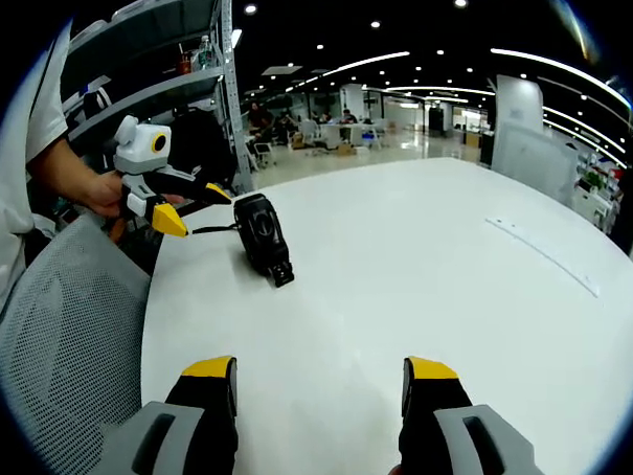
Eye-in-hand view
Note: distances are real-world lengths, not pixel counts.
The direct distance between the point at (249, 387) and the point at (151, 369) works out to 0.12 meters.
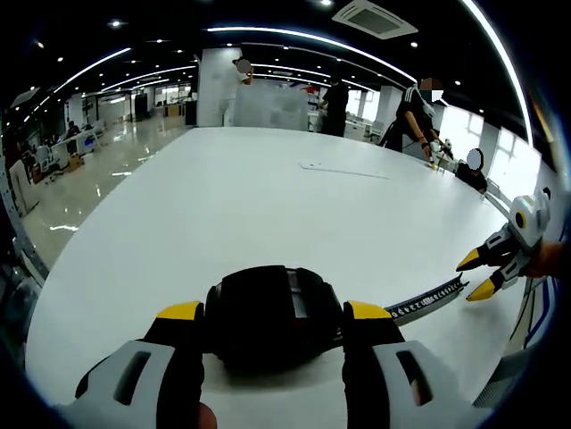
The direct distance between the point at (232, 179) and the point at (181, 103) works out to 5.79 meters.
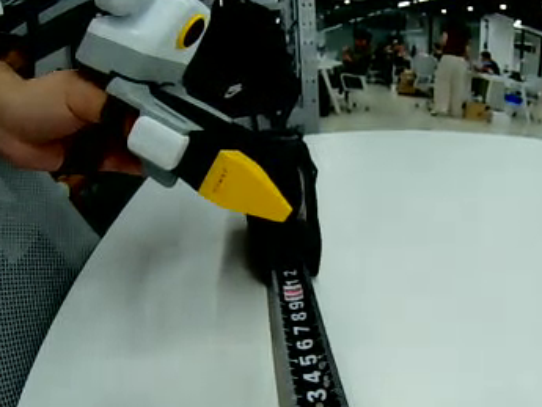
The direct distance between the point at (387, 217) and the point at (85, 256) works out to 0.31 meters.
